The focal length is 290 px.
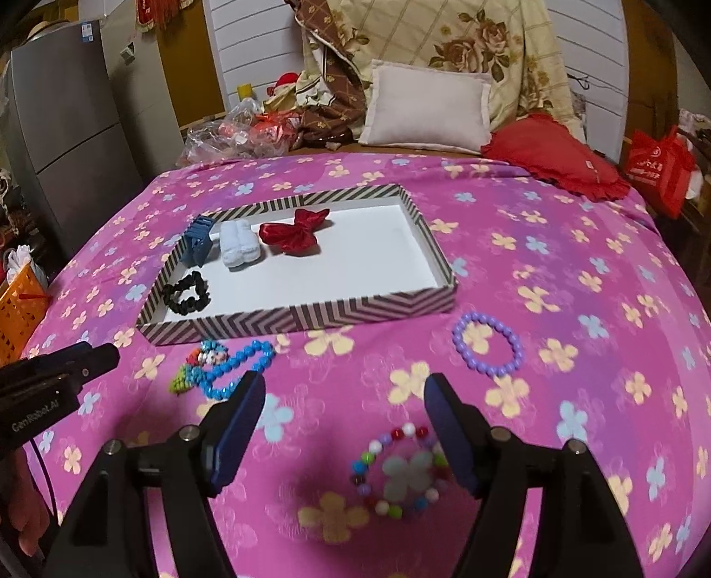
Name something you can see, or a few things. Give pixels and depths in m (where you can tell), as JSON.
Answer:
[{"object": "multicoloured bracelet", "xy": [401, 471]}, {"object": "purple bracelet", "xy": [486, 342]}, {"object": "red cushion", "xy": [554, 155], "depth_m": 0.498}, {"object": "black scrunchie", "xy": [187, 292]}, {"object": "blue bead bracelet", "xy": [233, 363]}, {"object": "striped-rim tray", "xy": [299, 317], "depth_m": 0.244}]

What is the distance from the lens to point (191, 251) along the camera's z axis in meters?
0.337

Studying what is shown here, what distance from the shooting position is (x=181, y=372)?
229mm

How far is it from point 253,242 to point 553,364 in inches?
13.84

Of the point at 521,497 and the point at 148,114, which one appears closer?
the point at 521,497

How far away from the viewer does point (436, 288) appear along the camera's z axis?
0.238 metres

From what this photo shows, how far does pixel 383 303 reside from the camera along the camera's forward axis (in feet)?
0.796

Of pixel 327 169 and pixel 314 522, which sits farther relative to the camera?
pixel 327 169

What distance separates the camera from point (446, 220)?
0.387m

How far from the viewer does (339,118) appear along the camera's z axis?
0.772 meters

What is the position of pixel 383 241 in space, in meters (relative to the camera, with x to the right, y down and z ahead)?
(0.036, -0.059, 0.353)

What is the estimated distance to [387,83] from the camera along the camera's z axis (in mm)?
775

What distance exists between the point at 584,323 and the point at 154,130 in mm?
1980

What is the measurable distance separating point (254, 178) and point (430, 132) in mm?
517

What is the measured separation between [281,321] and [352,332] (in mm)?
64

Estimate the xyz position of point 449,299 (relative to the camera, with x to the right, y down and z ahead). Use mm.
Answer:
(86, 9, 250)

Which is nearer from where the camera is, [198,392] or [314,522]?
[314,522]

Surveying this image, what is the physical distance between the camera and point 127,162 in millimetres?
999
